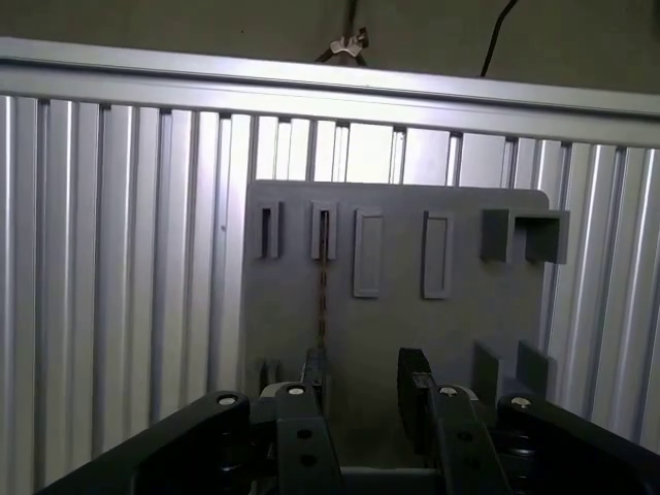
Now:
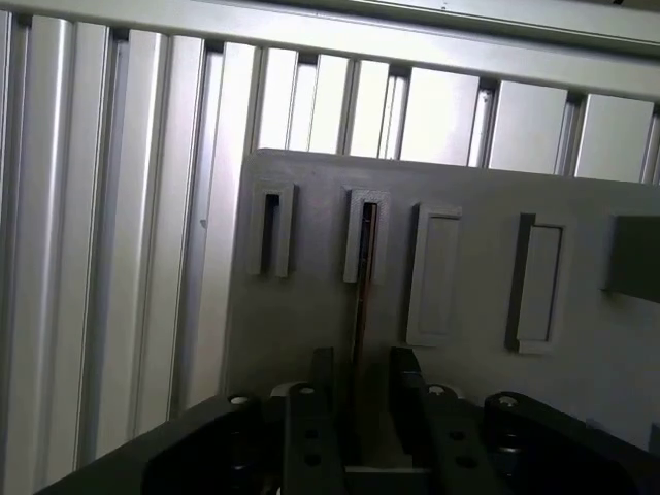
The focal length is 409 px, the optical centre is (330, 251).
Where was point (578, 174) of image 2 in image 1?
[460, 184]
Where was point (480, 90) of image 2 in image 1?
[395, 133]
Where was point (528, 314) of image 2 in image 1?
[430, 273]
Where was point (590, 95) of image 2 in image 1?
[465, 134]
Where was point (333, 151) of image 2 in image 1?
[303, 178]
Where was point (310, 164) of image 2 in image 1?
[288, 188]
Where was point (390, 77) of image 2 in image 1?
[337, 128]
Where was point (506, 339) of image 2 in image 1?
[420, 291]
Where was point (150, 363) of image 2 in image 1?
[194, 319]
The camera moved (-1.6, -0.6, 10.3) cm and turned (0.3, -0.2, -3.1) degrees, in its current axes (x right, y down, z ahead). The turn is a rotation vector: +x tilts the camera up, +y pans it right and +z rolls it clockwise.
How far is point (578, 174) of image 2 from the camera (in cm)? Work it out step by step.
In image 1: (460, 184)
Lens distortion: small
Corrected for the turn = (460, 184) rotated by (-0.3, 0.2, 3.1) degrees = (465, 193)
Shift in x = 465 - 578 = -113 px
Pixels from centre = 465 - 330 = 135 px
Depth = (focal length * move right - pixels from centre * move ahead) / shift = (409 * (-1.6) - 135 * 10.3) / (-113) = (-654.4 - 1390.5) / (-113) = -2044.9 / (-113) = 18.1 cm
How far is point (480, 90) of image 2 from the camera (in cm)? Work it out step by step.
In image 1: (395, 133)
Lens distortion: small
Corrected for the turn = (395, 133) rotated by (-0.3, 0.2, 3.1) degrees = (403, 139)
Shift in x = 403 - 480 = -77 px
Pixels from centre = 403 - 330 = 73 px
Depth = (focal length * move right - pixels from centre * move ahead) / shift = (409 * (-1.6) - 73 * 10.3) / (-77) = (-654.4 - 751.9) / (-77) = -1406.3 / (-77) = 18.3 cm
